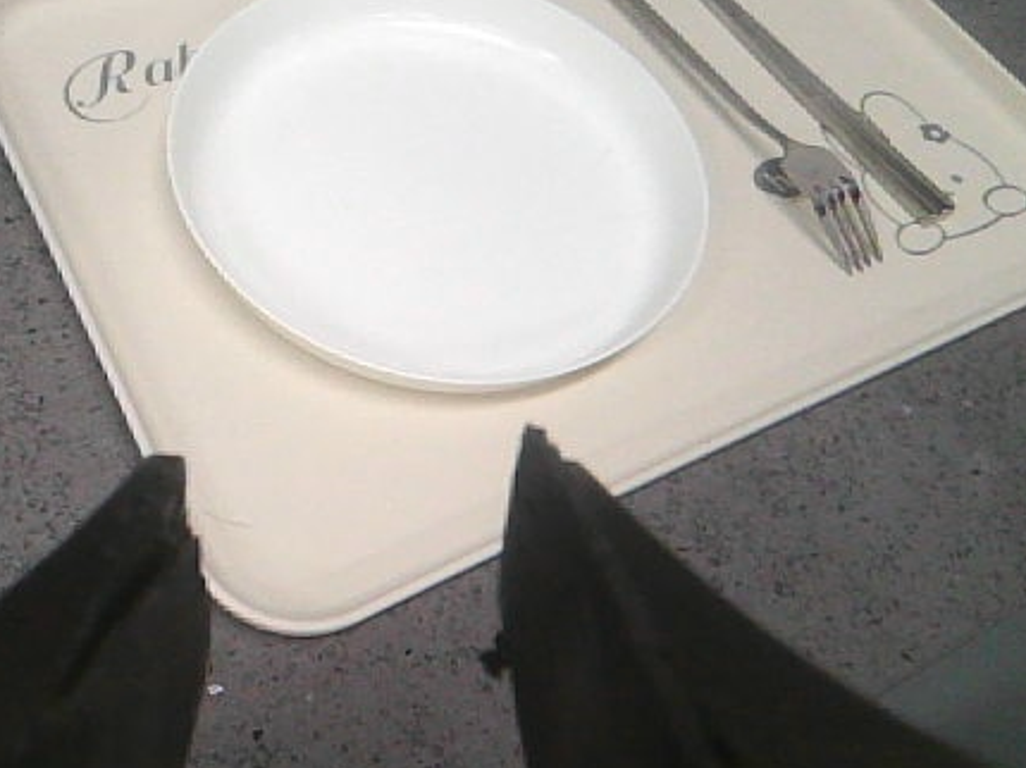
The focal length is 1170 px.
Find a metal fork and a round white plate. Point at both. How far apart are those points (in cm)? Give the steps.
Metal fork: pixel (810, 170), depth: about 42.8 cm
Round white plate: pixel (440, 180), depth: about 40.4 cm
Difference across the image: about 13.6 cm
Depth difference = 42.8 - 40.4 = 2.4 cm
Distance = sqrt(difference across the image^2 + depth difference^2) = sqrt(13.6^2 + 2.4^2) = 13.8 cm
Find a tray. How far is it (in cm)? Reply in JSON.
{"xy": [349, 490], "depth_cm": 33.5}
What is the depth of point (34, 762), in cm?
7.0
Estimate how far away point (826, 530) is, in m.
0.348
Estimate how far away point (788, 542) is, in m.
0.344
